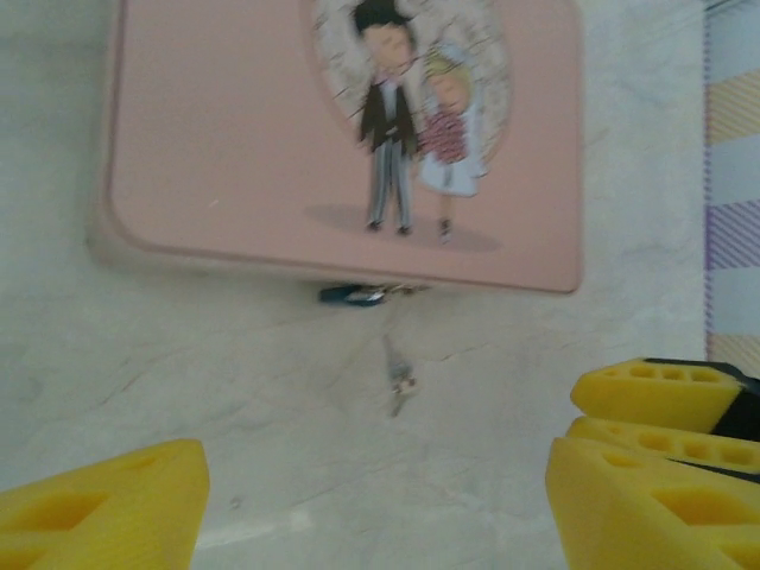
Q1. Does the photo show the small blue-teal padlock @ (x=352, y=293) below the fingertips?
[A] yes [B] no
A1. [B] no

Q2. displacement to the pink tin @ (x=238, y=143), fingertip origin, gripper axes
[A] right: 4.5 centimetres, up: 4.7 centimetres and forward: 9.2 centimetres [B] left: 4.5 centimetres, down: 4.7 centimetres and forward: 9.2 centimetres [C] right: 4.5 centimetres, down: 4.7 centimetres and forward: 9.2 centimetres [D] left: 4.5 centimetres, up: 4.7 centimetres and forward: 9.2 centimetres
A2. [D] left: 4.5 centimetres, up: 4.7 centimetres and forward: 9.2 centimetres

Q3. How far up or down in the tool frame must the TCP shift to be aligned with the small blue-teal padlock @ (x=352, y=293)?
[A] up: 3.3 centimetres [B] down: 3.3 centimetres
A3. [B] down: 3.3 centimetres

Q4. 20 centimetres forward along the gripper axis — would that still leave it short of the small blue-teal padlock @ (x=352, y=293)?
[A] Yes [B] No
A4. [B] No

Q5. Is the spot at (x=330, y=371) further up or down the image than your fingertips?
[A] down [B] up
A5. [B] up

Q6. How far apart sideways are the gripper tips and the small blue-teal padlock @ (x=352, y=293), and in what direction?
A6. left: 1.1 centimetres

